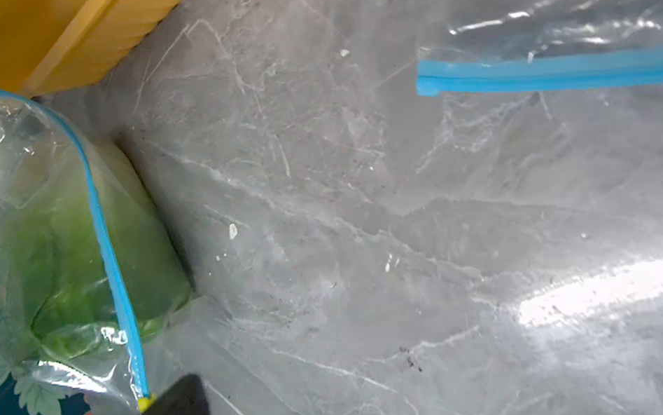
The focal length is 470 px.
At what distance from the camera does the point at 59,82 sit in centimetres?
37.3

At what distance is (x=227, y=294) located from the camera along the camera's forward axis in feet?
1.349

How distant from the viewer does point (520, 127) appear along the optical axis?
0.190 m

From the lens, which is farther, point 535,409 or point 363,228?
point 363,228

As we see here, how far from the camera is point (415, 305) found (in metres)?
0.269

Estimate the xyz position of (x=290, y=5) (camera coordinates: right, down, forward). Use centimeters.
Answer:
(-2.1, -10.7, 26.4)

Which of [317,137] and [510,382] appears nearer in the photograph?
[510,382]

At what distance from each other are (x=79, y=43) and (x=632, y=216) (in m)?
0.316

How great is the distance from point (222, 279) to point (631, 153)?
12.74 inches

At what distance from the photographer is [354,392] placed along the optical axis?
13.06 inches

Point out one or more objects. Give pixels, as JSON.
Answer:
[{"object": "clear zipper bag", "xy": [64, 244]}]

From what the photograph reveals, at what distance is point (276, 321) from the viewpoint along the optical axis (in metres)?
0.373

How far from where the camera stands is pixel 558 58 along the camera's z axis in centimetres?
16.9

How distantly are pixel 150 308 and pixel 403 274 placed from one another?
209mm

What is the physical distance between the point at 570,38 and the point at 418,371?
0.195 metres

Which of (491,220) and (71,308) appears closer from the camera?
(491,220)

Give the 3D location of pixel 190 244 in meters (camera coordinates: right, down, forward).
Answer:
(-0.109, 0.024, 0.429)

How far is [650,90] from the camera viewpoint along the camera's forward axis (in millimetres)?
149
